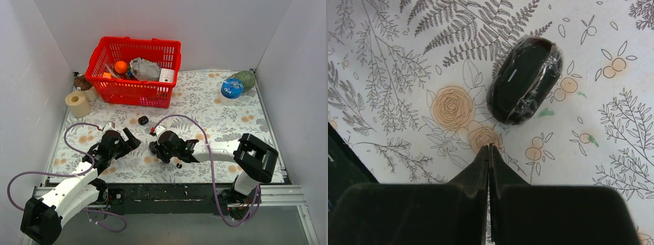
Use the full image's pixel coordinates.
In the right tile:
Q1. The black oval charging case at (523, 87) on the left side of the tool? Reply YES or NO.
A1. NO

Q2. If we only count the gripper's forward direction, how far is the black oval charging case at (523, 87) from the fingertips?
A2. I'd say 2.6 cm.

